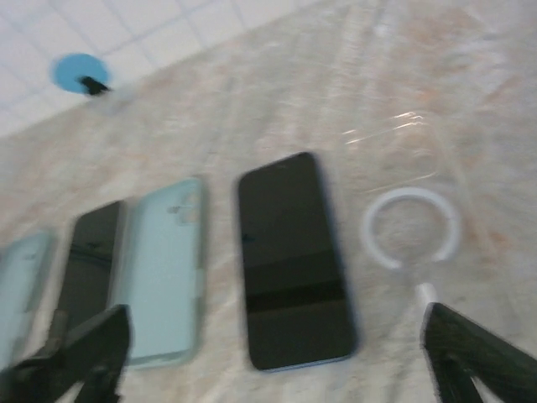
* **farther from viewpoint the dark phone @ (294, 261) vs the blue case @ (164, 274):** the blue case
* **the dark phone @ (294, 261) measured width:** 2.6 inches
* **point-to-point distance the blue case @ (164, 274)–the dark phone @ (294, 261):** 4.5 inches
